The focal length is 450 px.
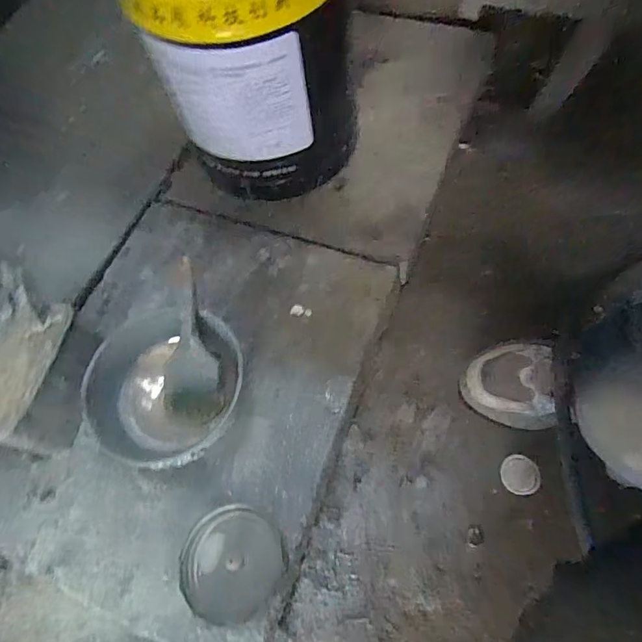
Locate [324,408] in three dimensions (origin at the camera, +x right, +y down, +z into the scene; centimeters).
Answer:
(0.4, 10.2, 52.9)

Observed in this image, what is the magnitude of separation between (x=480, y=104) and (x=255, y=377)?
583mm

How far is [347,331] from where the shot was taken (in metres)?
0.569

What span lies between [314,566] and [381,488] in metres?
0.116

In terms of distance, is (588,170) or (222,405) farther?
(588,170)

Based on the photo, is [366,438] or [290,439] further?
[366,438]

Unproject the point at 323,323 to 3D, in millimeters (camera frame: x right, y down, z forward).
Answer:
(4, 3, 577)

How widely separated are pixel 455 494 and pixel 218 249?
44.7cm

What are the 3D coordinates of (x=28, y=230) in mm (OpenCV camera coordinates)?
(-457, -141, 708)

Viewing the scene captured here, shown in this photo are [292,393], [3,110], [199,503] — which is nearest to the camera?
[199,503]

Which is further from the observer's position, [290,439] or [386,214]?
[386,214]

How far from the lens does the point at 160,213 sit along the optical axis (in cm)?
68.6

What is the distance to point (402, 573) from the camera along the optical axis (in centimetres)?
51.4

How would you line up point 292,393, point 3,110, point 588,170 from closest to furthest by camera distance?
1. point 292,393
2. point 588,170
3. point 3,110

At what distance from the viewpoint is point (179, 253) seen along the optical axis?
65.6 centimetres

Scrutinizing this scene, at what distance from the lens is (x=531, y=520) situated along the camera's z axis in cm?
51.2

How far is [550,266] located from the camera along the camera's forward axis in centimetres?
64.8

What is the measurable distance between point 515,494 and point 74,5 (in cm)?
108.9

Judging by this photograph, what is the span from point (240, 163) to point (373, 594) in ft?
1.806

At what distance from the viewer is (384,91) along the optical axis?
0.743 meters

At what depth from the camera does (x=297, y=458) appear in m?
0.508

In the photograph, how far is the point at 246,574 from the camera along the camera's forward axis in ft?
1.448

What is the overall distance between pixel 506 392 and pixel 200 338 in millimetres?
362
